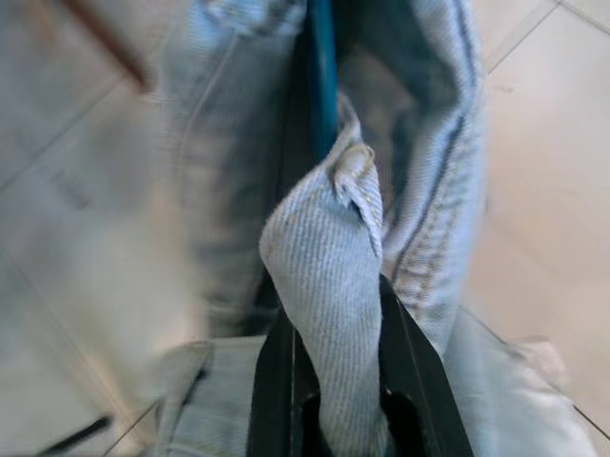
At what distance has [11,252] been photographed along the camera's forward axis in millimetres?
788

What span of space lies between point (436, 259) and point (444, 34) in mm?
56

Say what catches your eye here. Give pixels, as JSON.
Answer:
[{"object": "blue hanger", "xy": [320, 86]}]

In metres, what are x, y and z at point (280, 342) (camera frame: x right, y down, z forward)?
(-0.004, 0.021, 0.066)

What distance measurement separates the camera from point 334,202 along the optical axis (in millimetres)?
64

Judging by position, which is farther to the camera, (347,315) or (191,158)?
(191,158)

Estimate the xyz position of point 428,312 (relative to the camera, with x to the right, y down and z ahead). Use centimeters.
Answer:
(3.5, 2.6, 10.7)

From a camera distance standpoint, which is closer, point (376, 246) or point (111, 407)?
point (376, 246)

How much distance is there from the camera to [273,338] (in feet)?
0.222

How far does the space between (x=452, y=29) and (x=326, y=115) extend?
34 mm

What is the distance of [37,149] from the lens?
2.639 feet

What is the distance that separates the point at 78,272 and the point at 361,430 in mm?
843

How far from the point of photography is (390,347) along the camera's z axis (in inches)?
2.61

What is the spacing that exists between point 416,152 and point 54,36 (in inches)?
39.87

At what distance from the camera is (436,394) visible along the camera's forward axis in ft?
0.200

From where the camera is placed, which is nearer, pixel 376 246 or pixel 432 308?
pixel 376 246

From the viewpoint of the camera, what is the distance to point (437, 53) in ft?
0.306

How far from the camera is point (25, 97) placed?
821mm
